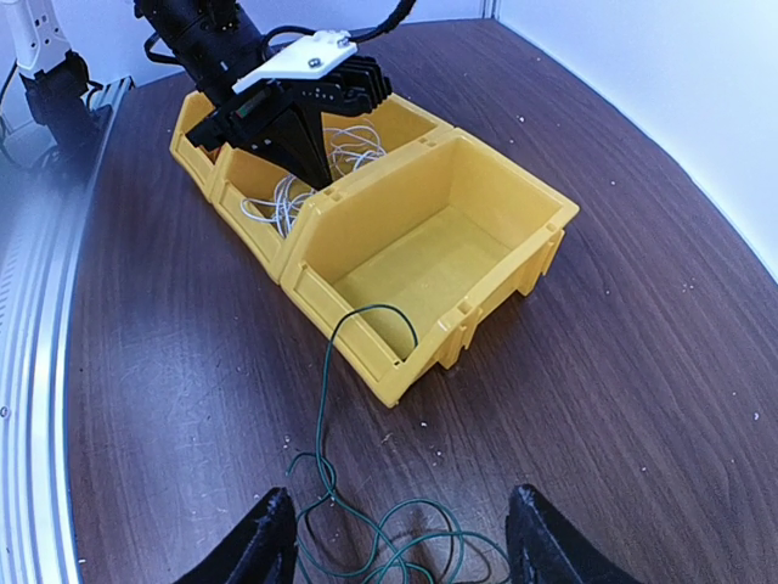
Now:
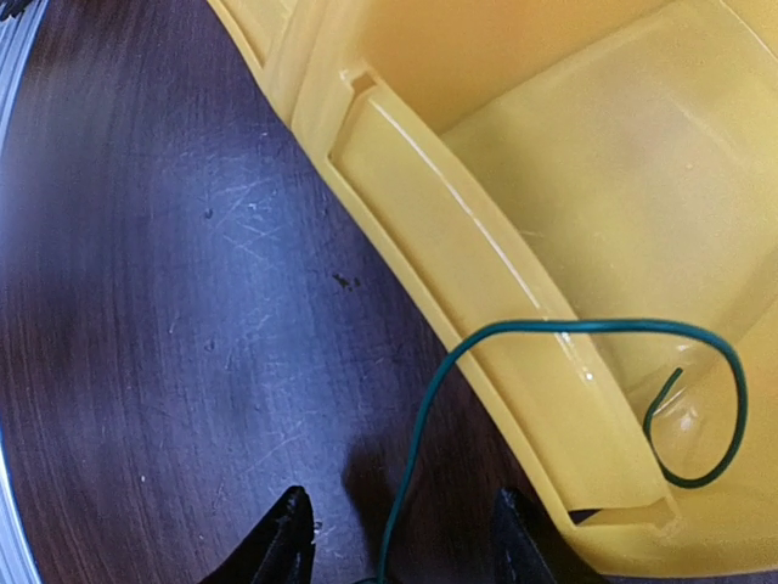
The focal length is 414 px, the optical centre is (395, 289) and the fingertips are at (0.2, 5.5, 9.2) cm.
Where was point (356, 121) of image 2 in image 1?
[302, 278]
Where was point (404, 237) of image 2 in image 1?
[316, 308]
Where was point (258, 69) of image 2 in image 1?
[266, 264]
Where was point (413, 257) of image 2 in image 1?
[319, 313]
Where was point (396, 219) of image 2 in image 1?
[313, 304]
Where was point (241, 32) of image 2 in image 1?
[259, 251]
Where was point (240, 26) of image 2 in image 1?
[259, 249]
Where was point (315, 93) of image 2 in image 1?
[290, 270]
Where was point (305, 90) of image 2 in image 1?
[286, 270]
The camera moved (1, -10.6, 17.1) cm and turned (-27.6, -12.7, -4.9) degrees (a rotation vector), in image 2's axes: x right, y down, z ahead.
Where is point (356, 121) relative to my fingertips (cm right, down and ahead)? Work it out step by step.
In image 1: (302, 278)
Lens distortion: too large to triangulate
Depth ≈ 7.3 cm
Right of the camera = (x - centre x) * depth / focal length = (356 - 395) * 7.3 / 414 = -0.7 cm
Down from the camera = (y - centre y) * depth / focal length = (121 - 289) * 7.3 / 414 = -3.0 cm
From the fingertips = (right, down, depth) - fingertips = (-0.7, -3.0, 7.3) - (0.2, 5.5, 9.2) = (-0.9, -8.5, -1.9) cm
If I closed now, would that point be between the fingertips? no
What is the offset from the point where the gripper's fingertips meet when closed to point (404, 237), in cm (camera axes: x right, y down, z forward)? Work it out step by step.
In image 1: (316, 308)
Lens distortion: small
Without the rotation = (316, 308) rotated by (27.6, 12.7, 4.9) degrees = (415, 94)
Parallax in y = 94 - 237 = -143 px
Pixels from centre = 94 - 289 = -195 px
Depth = (focal length * move down - pixels from centre * move ahead) / parallax = (414 * (-10.6) - (-195) * 17.1) / (-143) = (-4388.4 - (-3334.5)) / (-143) = -1053.9 / (-143) = 7.4 cm
Right of the camera = (x - centre x) * depth / focal length = (404 - 395) * 7.4 / 414 = 0.2 cm
Down from the camera = (y - centre y) * depth / focal length = (237 - 289) * 7.4 / 414 = -0.9 cm
From the fingertips = (right, down, depth) - fingertips = (0.2, -0.9, 7.4) - (0.2, 5.5, 9.2) = (0.0, -6.4, -1.8) cm
If I closed now, would that point be between the fingertips? no
